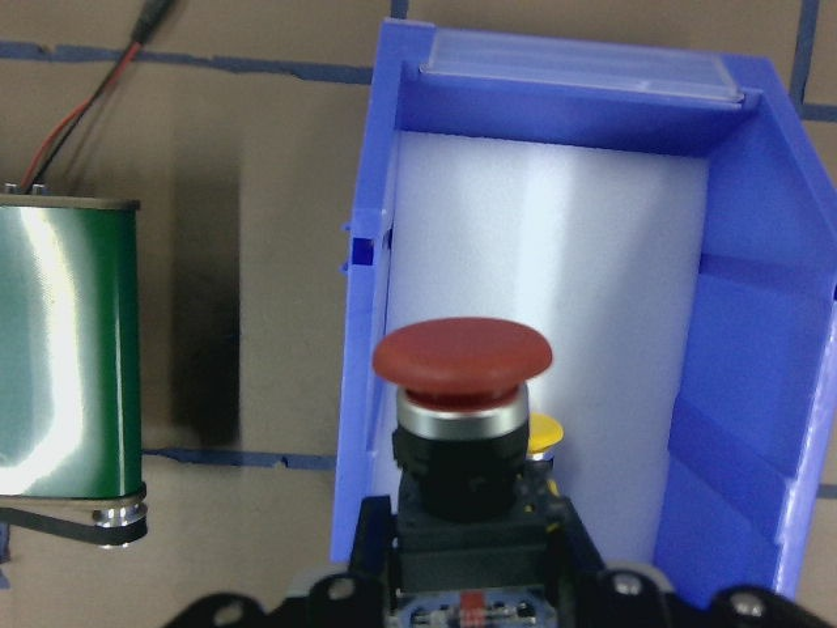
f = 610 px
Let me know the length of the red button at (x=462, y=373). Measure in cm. about 4.1cm
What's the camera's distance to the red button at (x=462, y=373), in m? about 0.131m
